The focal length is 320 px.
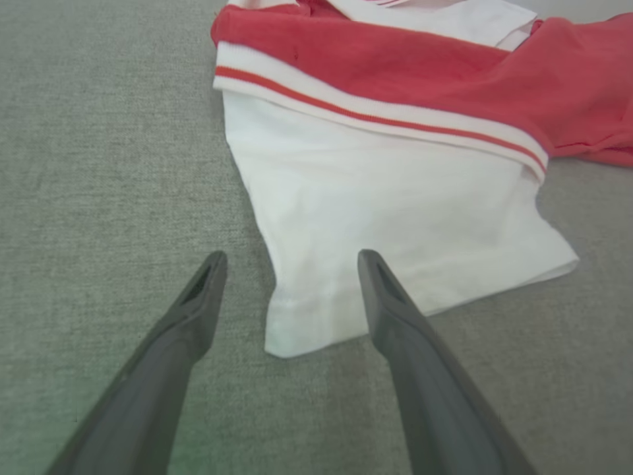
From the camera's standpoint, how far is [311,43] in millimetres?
146

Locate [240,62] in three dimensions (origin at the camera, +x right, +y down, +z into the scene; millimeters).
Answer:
(-32, -75, 137)

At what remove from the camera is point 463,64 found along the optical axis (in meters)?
0.18

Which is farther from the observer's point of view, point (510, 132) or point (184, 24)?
point (184, 24)

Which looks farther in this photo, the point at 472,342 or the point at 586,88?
the point at 586,88

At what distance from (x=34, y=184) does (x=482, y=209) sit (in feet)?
0.59

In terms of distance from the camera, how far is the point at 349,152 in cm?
14.8

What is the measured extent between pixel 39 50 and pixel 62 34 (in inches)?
0.77

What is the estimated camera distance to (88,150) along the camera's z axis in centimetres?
12.3

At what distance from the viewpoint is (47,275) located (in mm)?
94

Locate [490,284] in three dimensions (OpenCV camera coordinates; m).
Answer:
(0.071, 0.019, 0.135)

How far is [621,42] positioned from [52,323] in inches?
13.65

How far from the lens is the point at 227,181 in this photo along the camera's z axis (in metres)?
0.13

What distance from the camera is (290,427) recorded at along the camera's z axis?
0.09 meters

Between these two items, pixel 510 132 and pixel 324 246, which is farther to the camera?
pixel 510 132

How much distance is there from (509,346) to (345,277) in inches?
2.65

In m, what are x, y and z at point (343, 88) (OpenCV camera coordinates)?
(0.013, -0.071, 0.157)

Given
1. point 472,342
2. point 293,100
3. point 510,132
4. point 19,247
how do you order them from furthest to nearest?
point 510,132, point 293,100, point 472,342, point 19,247

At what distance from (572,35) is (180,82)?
23.3 centimetres

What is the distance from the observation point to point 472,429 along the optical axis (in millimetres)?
57

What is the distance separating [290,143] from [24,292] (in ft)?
0.37

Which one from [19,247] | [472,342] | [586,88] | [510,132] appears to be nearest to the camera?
[19,247]

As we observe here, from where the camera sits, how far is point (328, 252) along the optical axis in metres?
0.12
